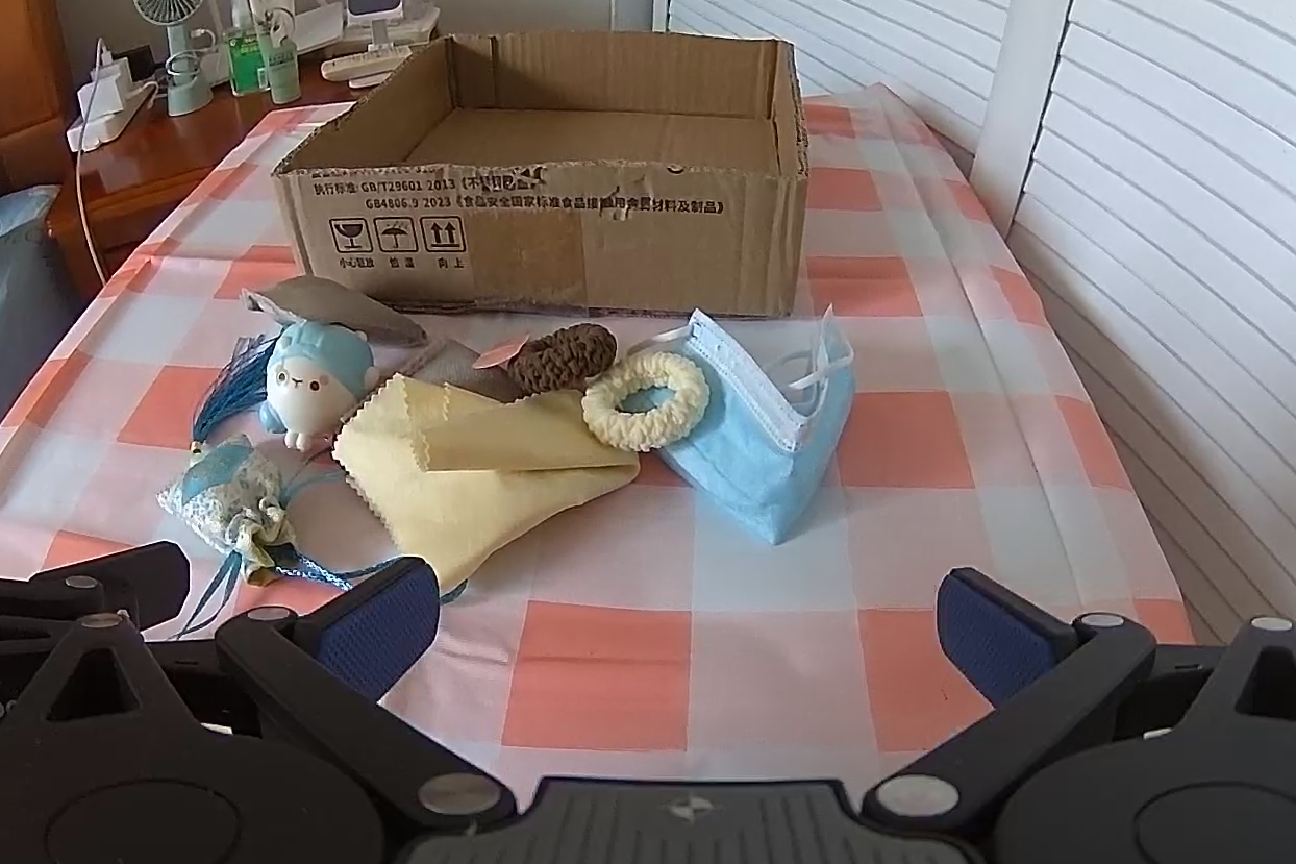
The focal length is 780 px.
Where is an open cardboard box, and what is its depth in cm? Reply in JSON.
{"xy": [551, 239], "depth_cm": 34.5}
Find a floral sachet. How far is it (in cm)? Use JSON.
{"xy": [233, 499], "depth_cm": 25.1}
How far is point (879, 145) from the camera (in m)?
0.55
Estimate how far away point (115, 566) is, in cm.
13.4
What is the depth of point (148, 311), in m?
0.37
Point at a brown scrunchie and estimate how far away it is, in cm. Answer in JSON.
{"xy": [567, 353], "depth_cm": 29.7}
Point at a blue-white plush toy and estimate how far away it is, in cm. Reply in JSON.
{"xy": [312, 385], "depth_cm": 28.4}
